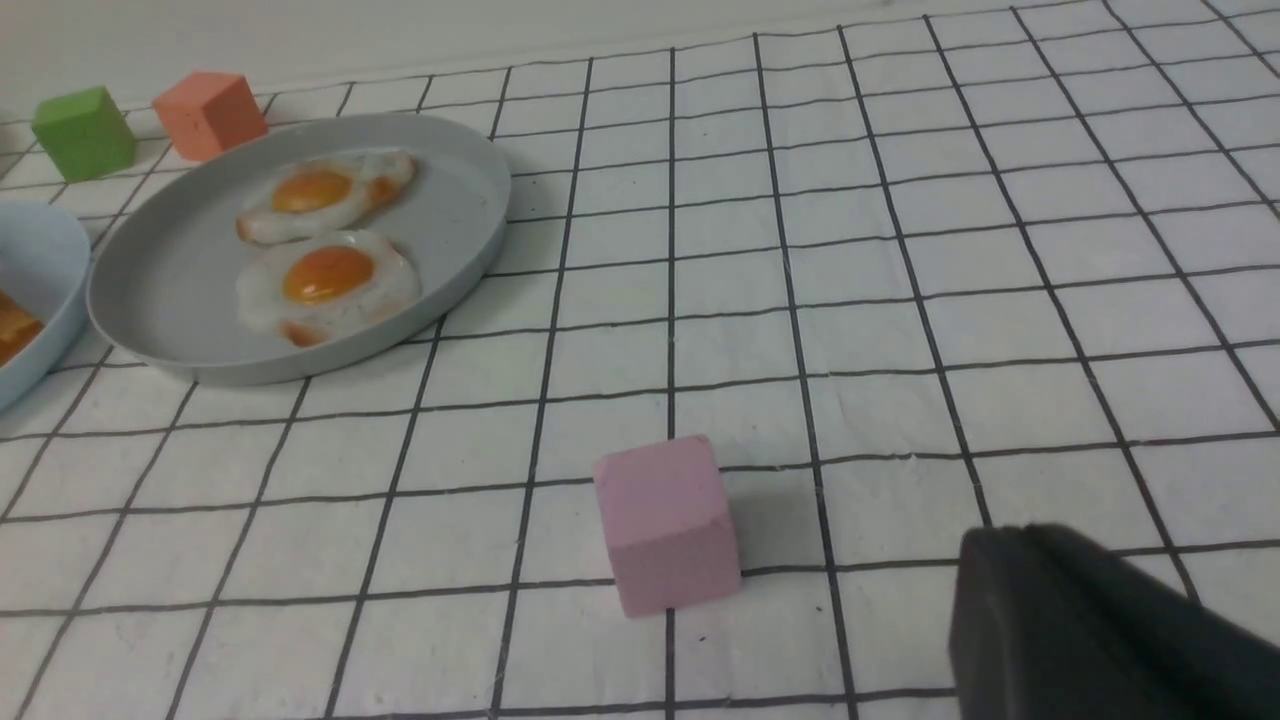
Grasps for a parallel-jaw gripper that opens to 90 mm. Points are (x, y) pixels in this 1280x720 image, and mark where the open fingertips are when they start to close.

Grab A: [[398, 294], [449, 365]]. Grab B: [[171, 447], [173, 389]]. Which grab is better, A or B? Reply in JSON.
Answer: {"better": "A", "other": "finger_hits_object"}

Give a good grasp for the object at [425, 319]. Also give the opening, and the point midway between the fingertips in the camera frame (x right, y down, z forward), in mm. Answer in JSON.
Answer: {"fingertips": [[330, 327], [425, 382]], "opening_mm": 60, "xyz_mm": [-111, -9, 357]}

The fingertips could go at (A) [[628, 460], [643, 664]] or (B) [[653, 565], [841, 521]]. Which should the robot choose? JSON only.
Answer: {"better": "A", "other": "finger_hits_object"}

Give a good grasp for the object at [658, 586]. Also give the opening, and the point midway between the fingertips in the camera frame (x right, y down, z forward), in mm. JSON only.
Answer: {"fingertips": [[576, 566], [764, 526]], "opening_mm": 57, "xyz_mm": [4, 50, 269]}

